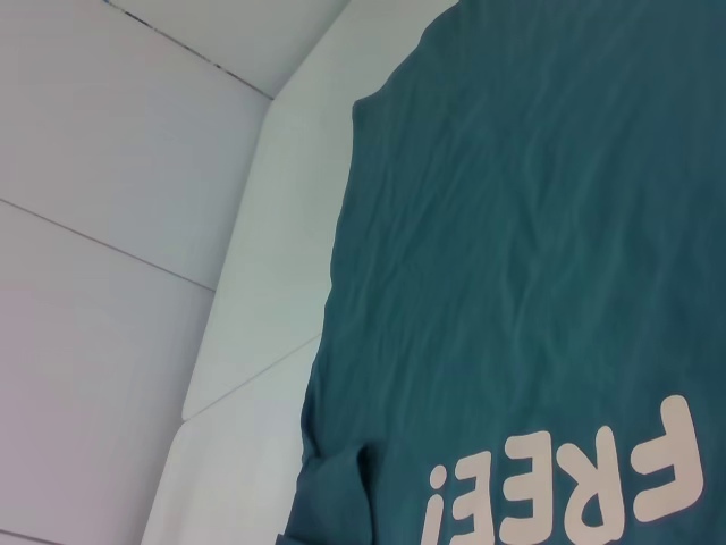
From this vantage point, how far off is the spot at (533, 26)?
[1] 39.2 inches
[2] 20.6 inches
[2]
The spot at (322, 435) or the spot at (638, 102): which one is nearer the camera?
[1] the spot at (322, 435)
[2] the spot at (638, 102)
[2]
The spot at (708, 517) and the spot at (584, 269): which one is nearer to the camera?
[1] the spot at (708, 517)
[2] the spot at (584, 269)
[1]
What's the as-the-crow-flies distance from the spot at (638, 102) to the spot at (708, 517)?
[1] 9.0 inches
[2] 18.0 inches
[1]
